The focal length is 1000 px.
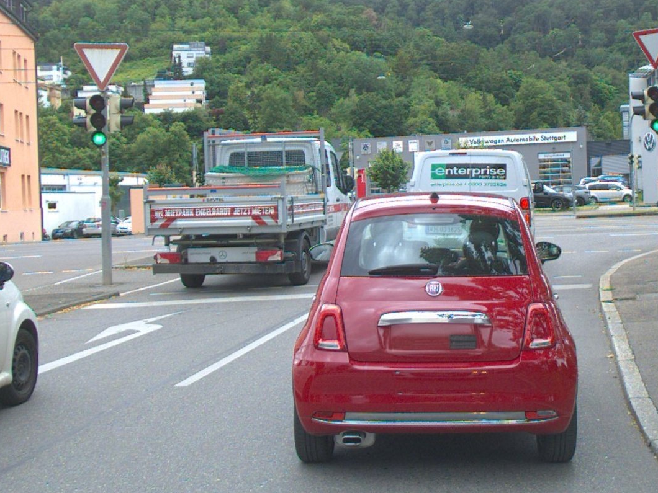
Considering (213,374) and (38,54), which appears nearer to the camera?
(213,374)

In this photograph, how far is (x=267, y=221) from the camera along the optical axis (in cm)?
1422

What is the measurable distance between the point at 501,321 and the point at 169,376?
428 cm

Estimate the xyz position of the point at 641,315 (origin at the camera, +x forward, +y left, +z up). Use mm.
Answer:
(10529, -3345, -717)

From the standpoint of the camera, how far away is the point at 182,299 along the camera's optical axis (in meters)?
14.6

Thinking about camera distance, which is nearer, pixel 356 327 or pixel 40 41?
pixel 356 327

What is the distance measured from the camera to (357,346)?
5262 mm

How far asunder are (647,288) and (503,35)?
2341 centimetres

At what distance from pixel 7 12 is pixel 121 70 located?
41.3 m

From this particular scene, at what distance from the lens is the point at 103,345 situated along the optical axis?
10529 millimetres

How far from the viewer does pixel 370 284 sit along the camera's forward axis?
216 inches

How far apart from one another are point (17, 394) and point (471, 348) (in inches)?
153

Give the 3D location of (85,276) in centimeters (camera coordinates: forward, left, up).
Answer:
(1850, 433, -50)

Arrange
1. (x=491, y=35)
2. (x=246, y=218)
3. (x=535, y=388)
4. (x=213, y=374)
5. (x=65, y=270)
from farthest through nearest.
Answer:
(x=491, y=35) > (x=65, y=270) > (x=246, y=218) > (x=213, y=374) > (x=535, y=388)

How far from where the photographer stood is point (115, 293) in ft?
52.0

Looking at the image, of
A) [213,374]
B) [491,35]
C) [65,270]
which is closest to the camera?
[213,374]

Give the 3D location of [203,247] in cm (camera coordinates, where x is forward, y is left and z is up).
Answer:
(1536, 188, -1)

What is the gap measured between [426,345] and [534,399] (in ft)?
2.00

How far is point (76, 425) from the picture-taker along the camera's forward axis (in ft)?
23.4

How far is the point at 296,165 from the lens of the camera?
1691cm

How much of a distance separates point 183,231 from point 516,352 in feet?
32.5

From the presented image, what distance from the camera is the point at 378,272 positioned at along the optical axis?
17.5ft

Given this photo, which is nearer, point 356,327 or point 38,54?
point 356,327
